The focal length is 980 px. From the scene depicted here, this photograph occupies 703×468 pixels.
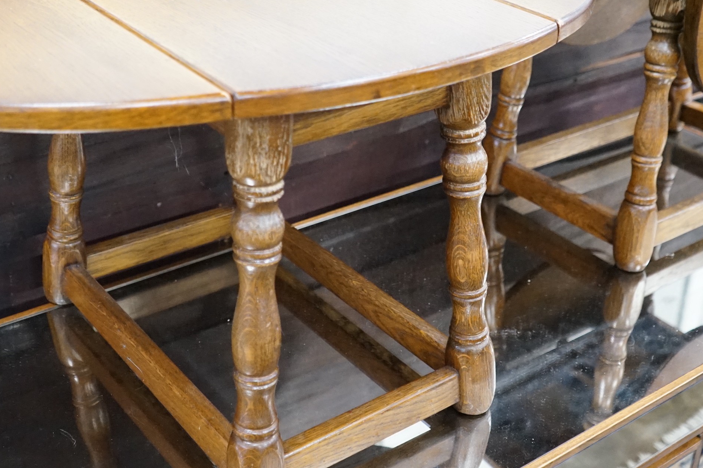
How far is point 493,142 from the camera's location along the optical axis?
1.55 meters

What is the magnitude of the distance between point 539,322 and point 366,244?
0.29m

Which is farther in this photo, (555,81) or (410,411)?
(555,81)

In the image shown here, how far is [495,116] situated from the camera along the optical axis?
5.05 ft

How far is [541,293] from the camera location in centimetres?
140

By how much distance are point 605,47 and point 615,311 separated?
0.70 meters

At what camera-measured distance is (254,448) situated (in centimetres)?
92

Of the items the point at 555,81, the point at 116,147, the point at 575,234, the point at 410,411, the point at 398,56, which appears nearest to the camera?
the point at 398,56

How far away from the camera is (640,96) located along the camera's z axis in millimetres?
2002

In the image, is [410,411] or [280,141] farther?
[410,411]

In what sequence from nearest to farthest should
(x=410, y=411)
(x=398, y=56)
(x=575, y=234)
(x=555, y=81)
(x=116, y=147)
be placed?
(x=398, y=56)
(x=410, y=411)
(x=116, y=147)
(x=575, y=234)
(x=555, y=81)

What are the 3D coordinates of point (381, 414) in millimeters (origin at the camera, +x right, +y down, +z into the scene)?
(31, 185, 1017)

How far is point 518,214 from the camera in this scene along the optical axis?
1.58m

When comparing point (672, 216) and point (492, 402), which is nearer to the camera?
point (492, 402)

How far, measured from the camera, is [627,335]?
1.32 meters

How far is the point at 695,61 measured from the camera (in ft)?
3.90

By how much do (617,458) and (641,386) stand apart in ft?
0.35

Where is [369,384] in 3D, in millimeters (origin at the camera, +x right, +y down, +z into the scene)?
(22, 180, 1185)

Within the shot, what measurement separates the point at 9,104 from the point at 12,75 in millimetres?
53

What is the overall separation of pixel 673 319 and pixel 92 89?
93 centimetres

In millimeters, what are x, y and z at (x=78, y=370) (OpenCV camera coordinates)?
(-333, 166, 1211)

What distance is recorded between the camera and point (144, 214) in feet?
4.51

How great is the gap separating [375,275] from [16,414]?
0.52 metres
